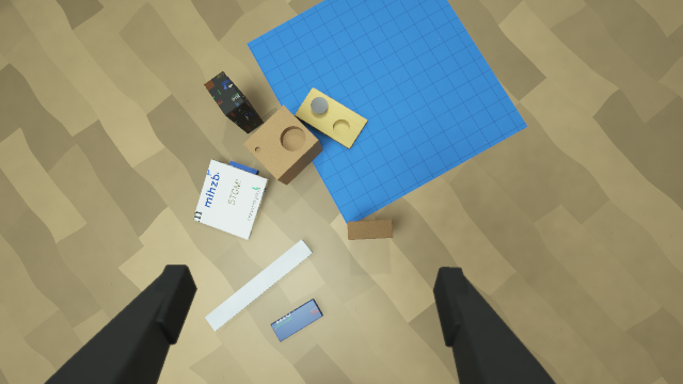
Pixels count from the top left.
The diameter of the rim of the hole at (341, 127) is 1 inch.
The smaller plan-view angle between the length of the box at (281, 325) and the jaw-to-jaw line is 32°.
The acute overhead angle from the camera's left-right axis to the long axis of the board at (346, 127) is 32°.
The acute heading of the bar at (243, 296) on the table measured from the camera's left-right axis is 39°.
